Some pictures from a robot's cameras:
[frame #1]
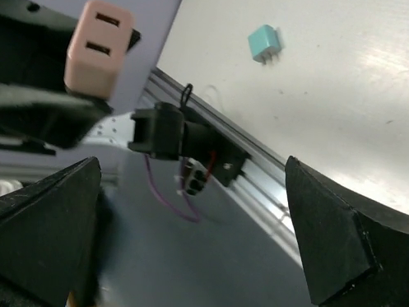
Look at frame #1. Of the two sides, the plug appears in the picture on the left.
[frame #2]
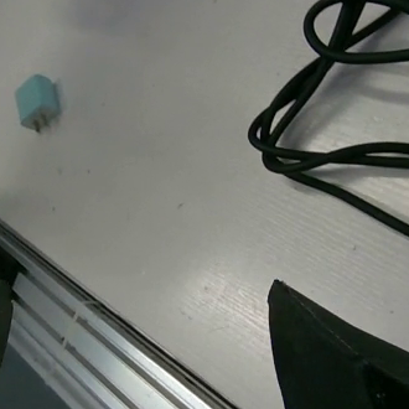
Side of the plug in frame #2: left.
